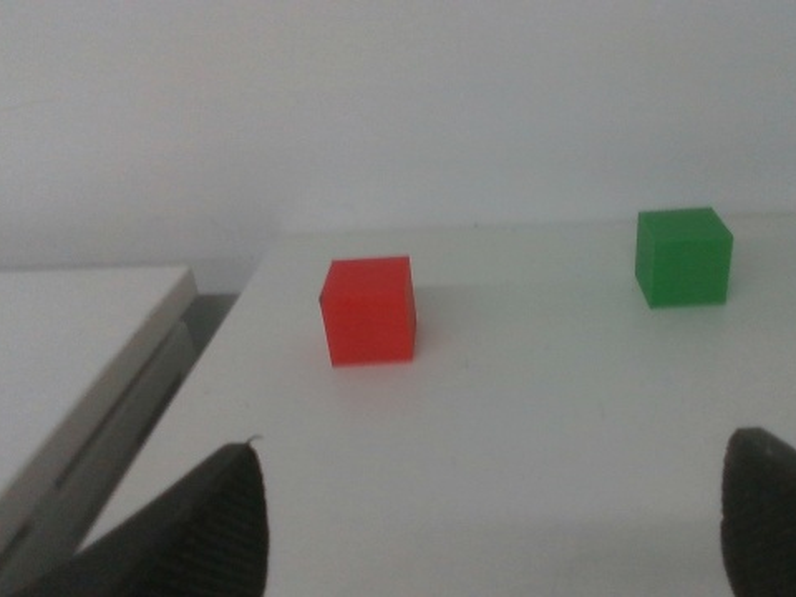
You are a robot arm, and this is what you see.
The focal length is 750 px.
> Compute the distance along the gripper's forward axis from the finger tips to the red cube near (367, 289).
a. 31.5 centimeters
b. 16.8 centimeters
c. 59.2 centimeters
a
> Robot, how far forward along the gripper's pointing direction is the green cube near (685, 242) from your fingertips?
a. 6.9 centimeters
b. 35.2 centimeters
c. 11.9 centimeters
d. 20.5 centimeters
b
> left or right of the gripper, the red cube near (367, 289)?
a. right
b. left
b
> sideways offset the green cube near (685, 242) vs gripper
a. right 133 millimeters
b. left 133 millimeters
a
